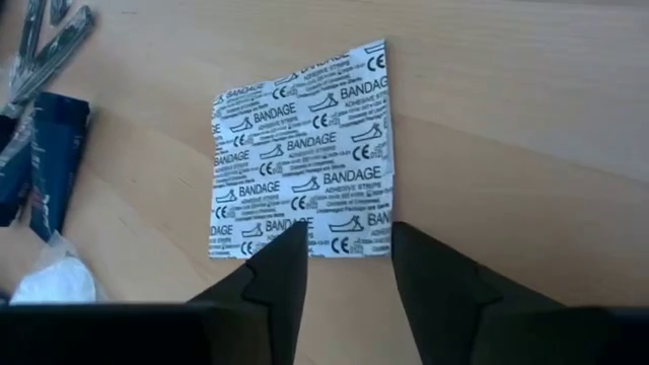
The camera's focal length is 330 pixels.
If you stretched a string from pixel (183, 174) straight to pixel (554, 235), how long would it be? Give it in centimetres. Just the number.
15.8
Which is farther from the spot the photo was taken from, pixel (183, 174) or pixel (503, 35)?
pixel (183, 174)
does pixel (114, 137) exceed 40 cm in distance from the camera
No.
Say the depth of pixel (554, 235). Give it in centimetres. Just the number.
8.8
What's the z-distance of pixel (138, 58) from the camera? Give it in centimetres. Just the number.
21.5
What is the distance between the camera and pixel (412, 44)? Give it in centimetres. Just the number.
11.9
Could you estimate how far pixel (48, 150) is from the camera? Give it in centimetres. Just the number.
21.9
